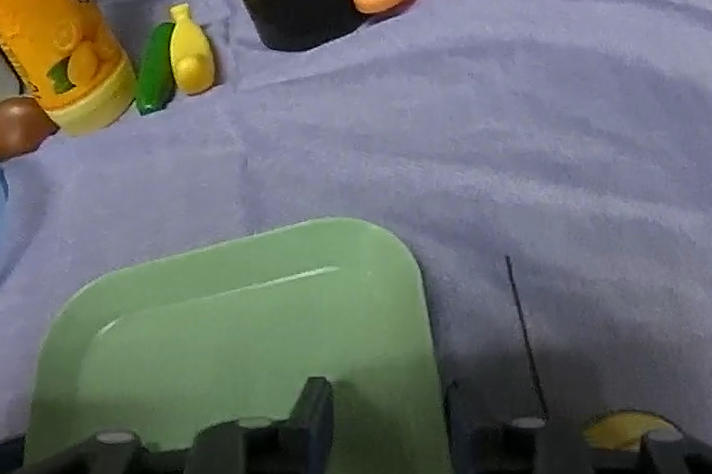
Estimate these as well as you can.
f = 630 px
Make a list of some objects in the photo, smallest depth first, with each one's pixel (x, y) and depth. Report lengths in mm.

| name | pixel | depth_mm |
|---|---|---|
| yellow toy banana | [192, 58] | 296 |
| green toy cucumber | [156, 80] | 311 |

